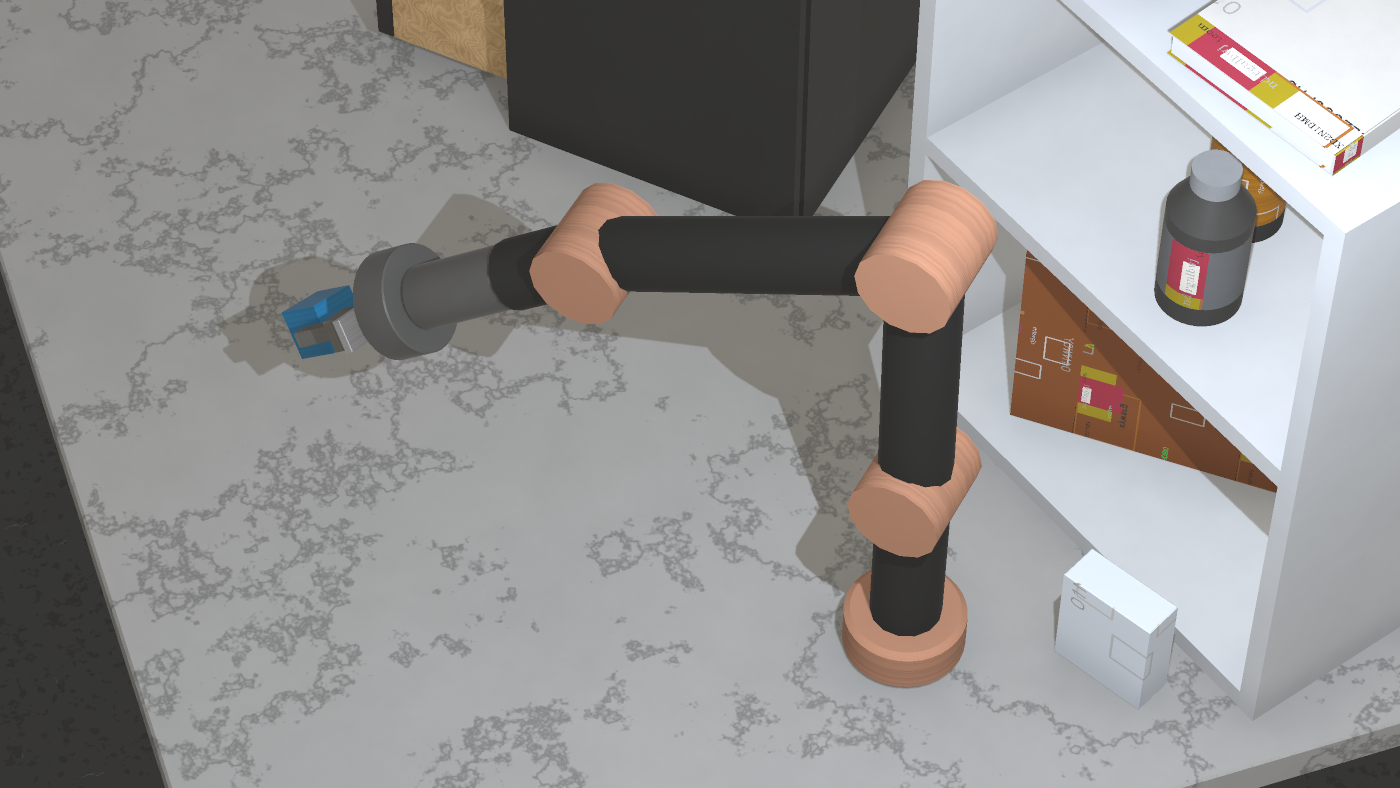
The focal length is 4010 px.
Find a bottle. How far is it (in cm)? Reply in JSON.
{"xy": [1206, 242], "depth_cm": 236.5}
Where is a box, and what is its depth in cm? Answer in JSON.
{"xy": [1115, 628], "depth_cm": 248.9}
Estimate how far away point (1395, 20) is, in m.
2.256
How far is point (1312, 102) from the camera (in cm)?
221.4
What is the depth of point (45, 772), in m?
3.261
